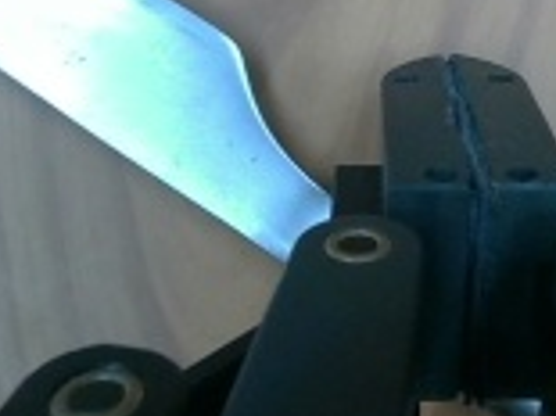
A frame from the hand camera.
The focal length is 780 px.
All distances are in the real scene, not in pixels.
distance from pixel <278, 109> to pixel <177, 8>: 1.9 cm
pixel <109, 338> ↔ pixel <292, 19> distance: 5.1 cm
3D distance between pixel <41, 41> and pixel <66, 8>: 0.6 cm
